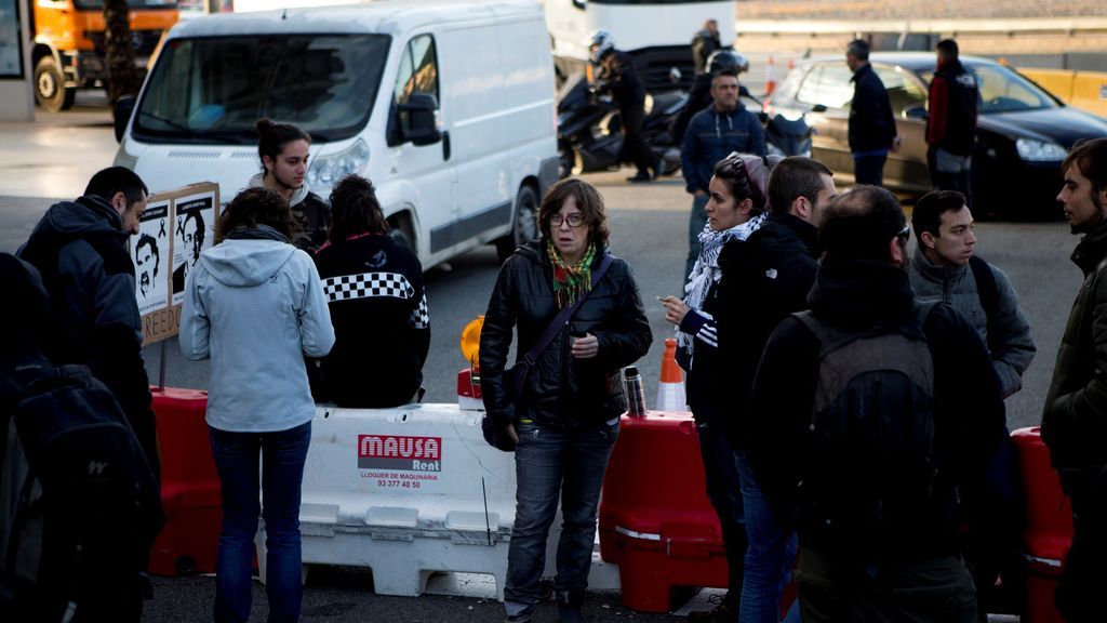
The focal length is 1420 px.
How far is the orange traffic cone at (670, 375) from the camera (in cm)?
656.6
